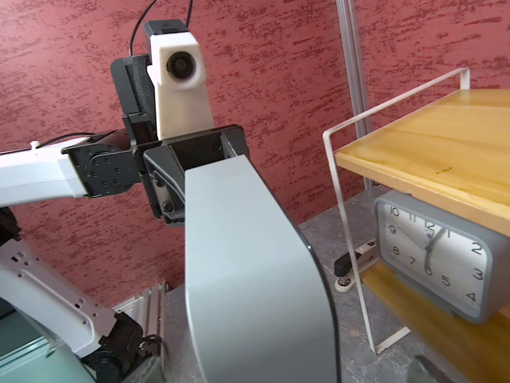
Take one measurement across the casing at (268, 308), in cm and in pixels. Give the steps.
Actual size ≈ 4.1 cm
Endpoints: (189, 327), (330, 295)
Size in the image = √((330 − 189)² + (327 − 295)²) = 145 px
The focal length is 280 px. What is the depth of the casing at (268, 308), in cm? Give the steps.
Depth = focal length × actual size / size in the image = 280 × 4.1 / 145 = 7.9 cm
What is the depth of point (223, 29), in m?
0.657
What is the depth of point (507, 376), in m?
0.245
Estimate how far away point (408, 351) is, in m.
0.450
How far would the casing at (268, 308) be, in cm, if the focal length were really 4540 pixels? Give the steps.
Depth = focal length × actual size / size in the image = 4540 × 4.1 / 145 = 128.4 cm
